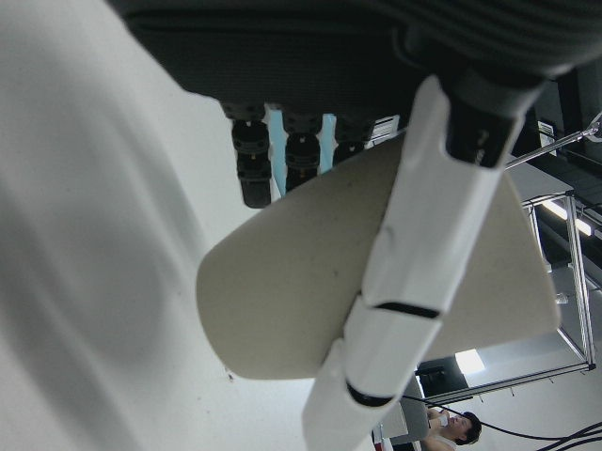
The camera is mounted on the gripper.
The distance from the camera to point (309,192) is 0.119 m.
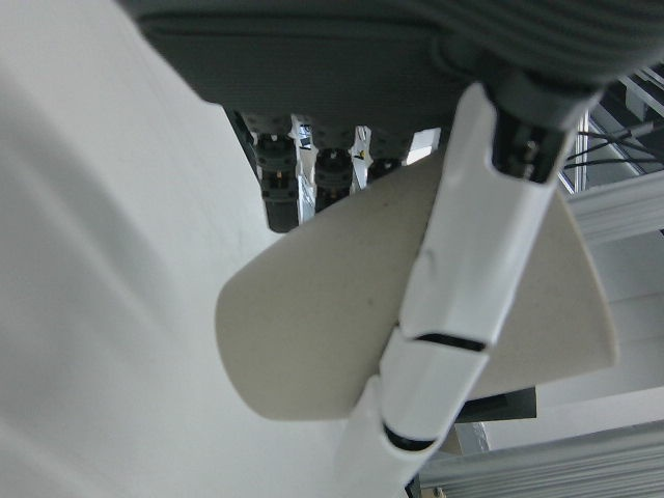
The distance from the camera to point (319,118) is 0.094 m.
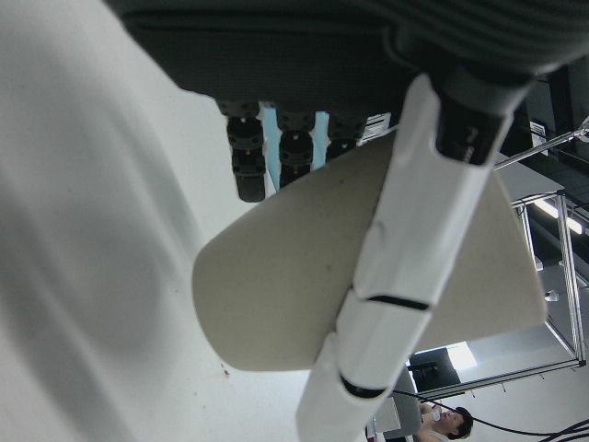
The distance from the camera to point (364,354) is 0.089 m.
